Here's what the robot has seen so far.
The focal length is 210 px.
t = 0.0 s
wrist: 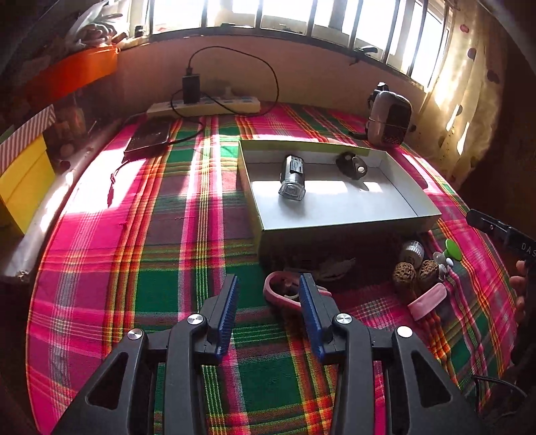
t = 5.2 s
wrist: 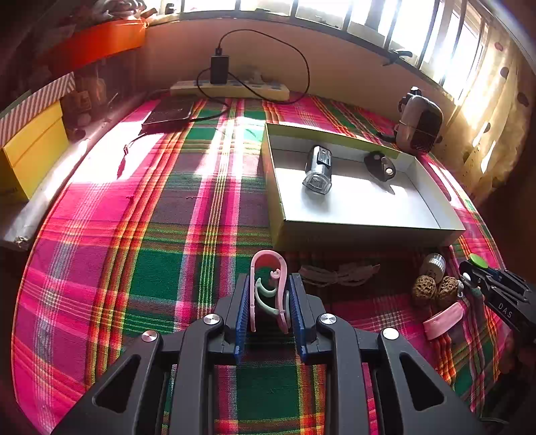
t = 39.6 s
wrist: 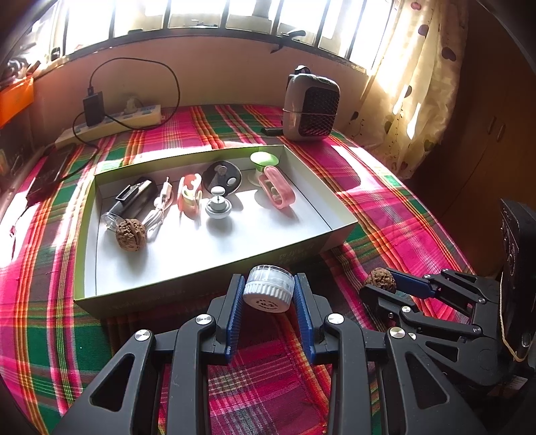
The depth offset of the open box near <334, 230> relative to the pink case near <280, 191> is -4.2 centimeters.
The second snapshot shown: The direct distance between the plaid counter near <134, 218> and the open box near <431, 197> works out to 36.3 centimeters.
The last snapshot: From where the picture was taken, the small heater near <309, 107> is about 31.0 centimeters away.
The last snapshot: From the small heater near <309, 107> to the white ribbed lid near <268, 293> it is 32.7 centimeters.
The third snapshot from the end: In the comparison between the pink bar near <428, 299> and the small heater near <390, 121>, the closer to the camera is the pink bar.
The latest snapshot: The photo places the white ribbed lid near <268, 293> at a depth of 10.2 centimeters.
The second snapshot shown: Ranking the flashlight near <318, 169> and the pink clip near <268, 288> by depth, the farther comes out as the flashlight.
